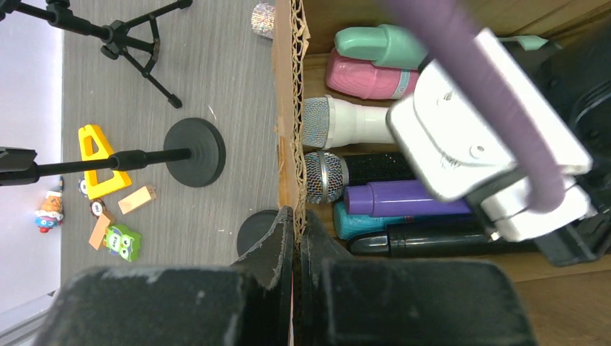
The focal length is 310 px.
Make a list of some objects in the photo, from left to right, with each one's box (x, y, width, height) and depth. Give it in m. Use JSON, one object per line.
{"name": "black tripod", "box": [0, 0, 192, 109], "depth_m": 0.404}
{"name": "black microphone stand", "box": [0, 118, 226, 69], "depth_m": 0.479}
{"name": "yellow plastic toy", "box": [79, 125, 53, 75], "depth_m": 0.547}
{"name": "wooden block", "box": [89, 210, 27, 40], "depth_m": 0.566}
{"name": "green owl toy", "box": [103, 224, 39, 38], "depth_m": 0.550}
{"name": "wooden block", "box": [118, 185, 39, 30], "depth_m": 0.532}
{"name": "white microphone", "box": [303, 95, 92, 54], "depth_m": 0.269}
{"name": "black microphone", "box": [304, 151, 112, 53], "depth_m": 0.278}
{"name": "pink bottle", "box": [326, 48, 93, 51], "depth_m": 0.261}
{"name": "green marker", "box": [335, 25, 213, 45], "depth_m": 0.238}
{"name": "purple marker", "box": [344, 180, 128, 37], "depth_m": 0.263}
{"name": "black marker", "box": [347, 219, 191, 39], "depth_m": 0.261}

